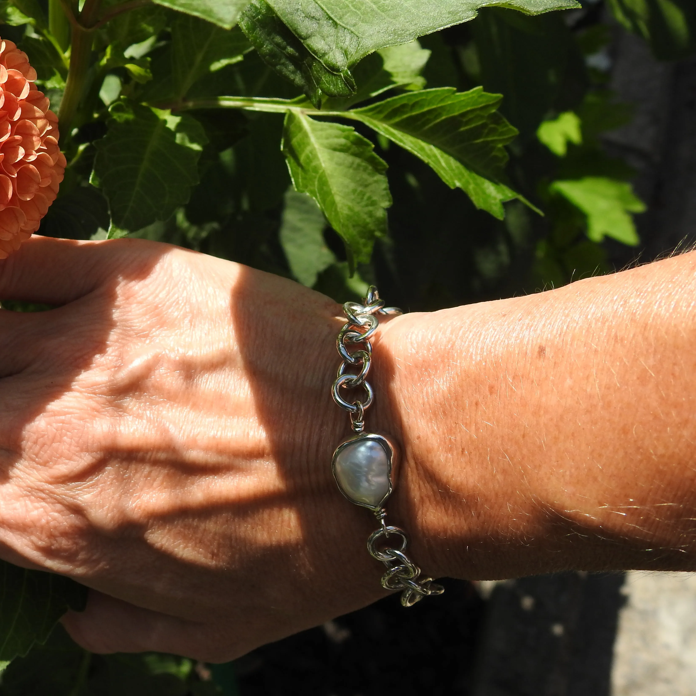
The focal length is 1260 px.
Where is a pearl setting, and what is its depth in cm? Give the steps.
Location: (365, 469)
Edge pixels: (363, 433), (367, 508)
Size in the image = √((367 − 363)² + (508 − 433)²) = 75 px
True size ≈ 1.6 cm
Distance = focal length × true size ÷ size in the image = 1260 × 1.6 ÷ 75 = 26.9 cm
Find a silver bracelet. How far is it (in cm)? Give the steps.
Location: (373, 452)
Edge pixels: (347, 304), (405, 604)
Size in the image = √((405 − 347)² + (604 − 304)²) = 306 px
True size ≈ 6.6 cm
Distance = focal length × true size ÷ size in the image = 1260 × 6.6 ÷ 306 = 27.2 cm
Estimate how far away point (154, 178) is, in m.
0.26
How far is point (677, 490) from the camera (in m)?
0.25
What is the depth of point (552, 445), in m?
0.26
